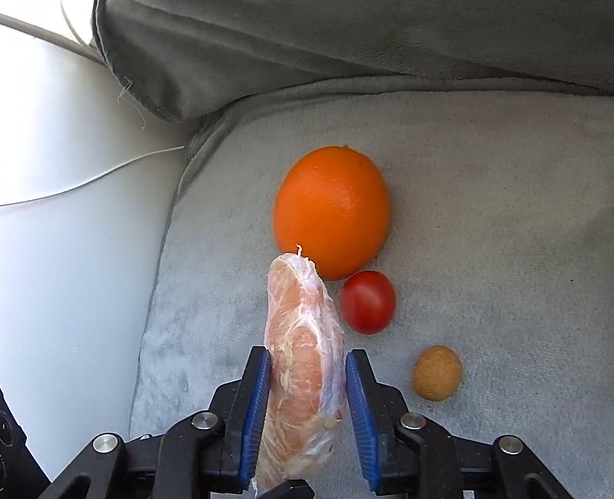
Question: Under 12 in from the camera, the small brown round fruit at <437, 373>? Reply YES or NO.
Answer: YES

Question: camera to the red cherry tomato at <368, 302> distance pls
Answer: 16.2 cm

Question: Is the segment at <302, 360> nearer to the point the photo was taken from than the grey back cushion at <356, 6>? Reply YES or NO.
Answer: YES

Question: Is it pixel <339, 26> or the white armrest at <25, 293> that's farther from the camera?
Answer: The white armrest at <25, 293>

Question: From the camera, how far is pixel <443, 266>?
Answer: 16.3 cm

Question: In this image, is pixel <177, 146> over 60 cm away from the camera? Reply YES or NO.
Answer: NO

